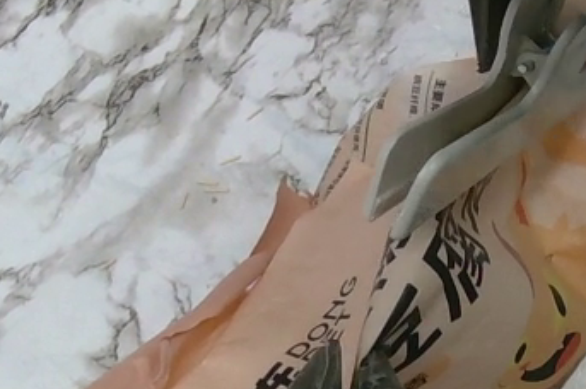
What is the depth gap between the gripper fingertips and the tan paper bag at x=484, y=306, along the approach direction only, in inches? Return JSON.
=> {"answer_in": 1.2}
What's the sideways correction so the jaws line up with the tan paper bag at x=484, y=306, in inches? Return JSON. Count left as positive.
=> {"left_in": -1.4}
